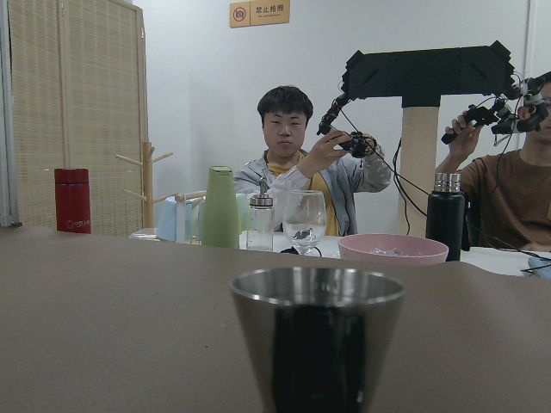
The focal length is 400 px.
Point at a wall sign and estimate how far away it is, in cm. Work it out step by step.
Position in the image: (258, 13)
Edges: (229, 14), (289, 14)
Size in pixels = 289 - 229 = 60 px
Real size ~ 39.7 cm
Depth = focal length * real size / size in pixels = 400 * 39.7 / 60 = 264.7 cm
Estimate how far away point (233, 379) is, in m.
0.28
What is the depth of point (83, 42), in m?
1.64
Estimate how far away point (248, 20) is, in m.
2.53
